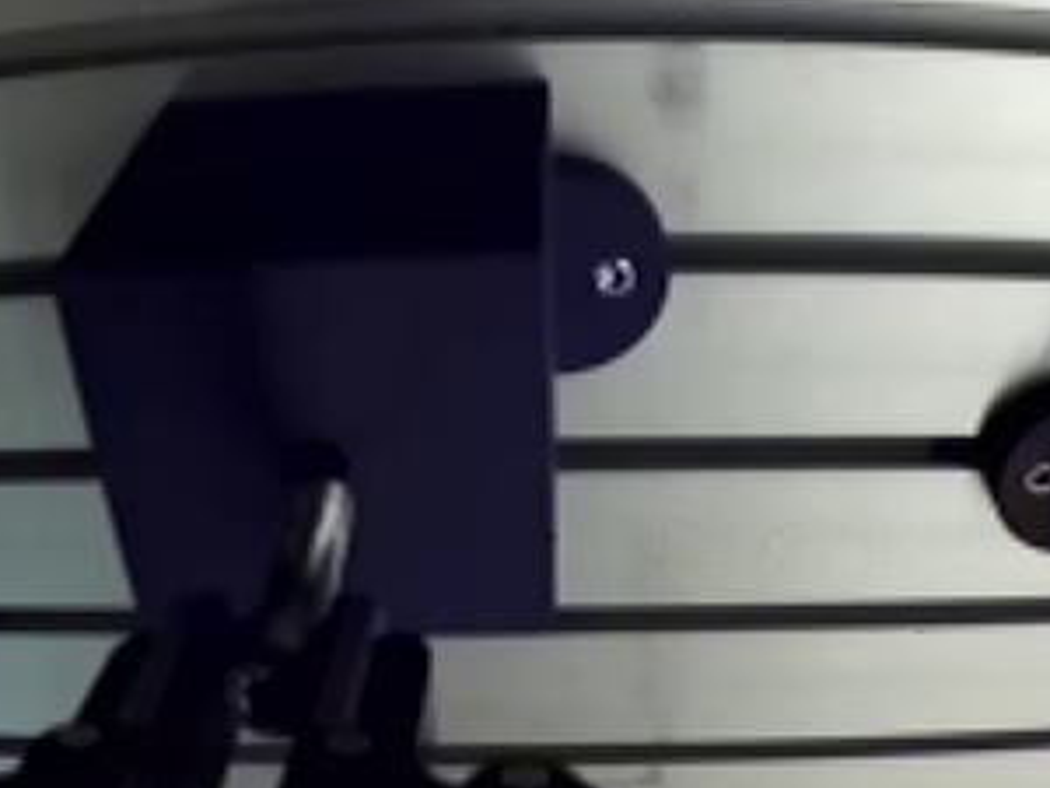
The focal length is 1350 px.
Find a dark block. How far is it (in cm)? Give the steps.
Position in the image: (306, 260)
Edge pixels: (80, 368), (552, 355)
Span in pixels = sqrt((552 - 80)^2 + (368 - 355)^2) = 472 px
Physical span ≈ 7.3 cm
Distance from the camera = focal length * physical span / span in pixels = 1350 * 7.3 / 472 = 20.9 cm
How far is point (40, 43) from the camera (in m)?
0.24
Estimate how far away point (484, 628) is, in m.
0.23
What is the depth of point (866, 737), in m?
0.35
